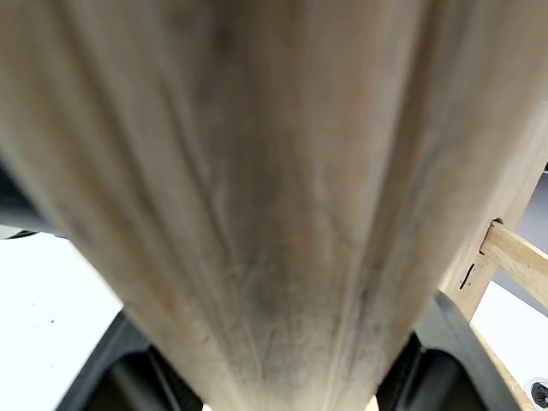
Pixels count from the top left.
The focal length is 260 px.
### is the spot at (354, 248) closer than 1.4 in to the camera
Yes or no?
No

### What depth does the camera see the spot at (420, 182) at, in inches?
3.0 in

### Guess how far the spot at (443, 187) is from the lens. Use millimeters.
72 mm

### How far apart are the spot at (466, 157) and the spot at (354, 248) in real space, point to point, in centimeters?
5.2 cm

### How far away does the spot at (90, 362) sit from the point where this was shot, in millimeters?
60 mm

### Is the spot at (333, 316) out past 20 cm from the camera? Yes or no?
No

